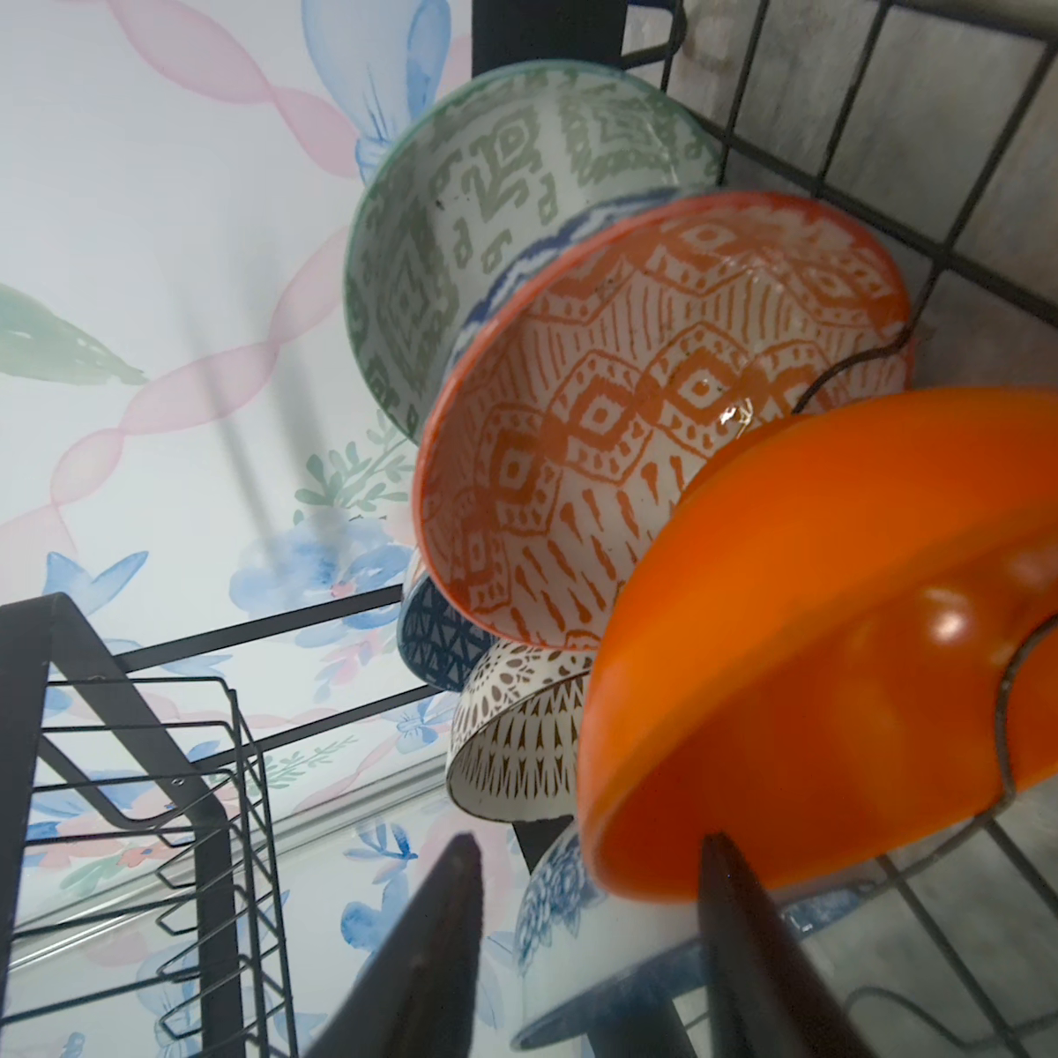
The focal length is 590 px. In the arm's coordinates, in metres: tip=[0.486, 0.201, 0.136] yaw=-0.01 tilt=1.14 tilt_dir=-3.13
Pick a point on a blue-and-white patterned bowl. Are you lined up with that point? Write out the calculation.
Blue-and-white patterned bowl: at (607, 953)
Where the gripper would land if lowered vertically: (973, 685)
Gap right in the image: about -0.016 m
Gap up in the image: about -0.059 m
Image right, in the arm's axes = (cos(yaw), sin(yaw)) = (cos(-0.01), sin(-0.01)) = (1.000, -0.010)
Image up, in the arm's axes = (-sin(yaw), cos(yaw)) = (0.010, 1.000)
Move = gap right * image right + gap up * image up = -0.016 * (1.000, -0.010) + (-0.059) * (0.010, 1.000) = (-0.017, -0.059) m
Goal = tip + move = (0.486, 0.201) + (-0.017, -0.059) = (0.469, 0.142) m
Length of the move = sqrt((-0.017)^2 + (-0.059)^2) = 0.061 m
Lined up (within 0.02 m)? 0.061 >= 0.02, so no
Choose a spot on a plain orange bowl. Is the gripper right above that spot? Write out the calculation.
Plain orange bowl: at (847, 578)
Where the gripper would land if lowered vertically: (973, 685)
Gap right in the image: about 0.017 m (as if seen from straight overhead; perspective puts the point's pixel left of the landing spot)
Gap up in the image: about 0.055 m
Image right, in the arm's axes = (cos(yaw), sin(yaw)) = (cos(-0.01), sin(-0.01)) = (1.000, -0.010)
Image up, in the arm's axes = (-sin(yaw), cos(yaw)) = (0.010, 1.000)
Move = gap right * image right + gap up * image up = 0.017 * (1.000, -0.010) + 0.055 * (0.010, 1.000) = (0.018, 0.055) m
Goal = tip + move = (0.486, 0.201) + (0.018, 0.055) = (0.504, 0.256) m
Length of the move = sqrt(0.018^2 + 0.055^2) = 0.058 m
Lined up (within 0.02 m)? 0.058 >= 0.02, so no
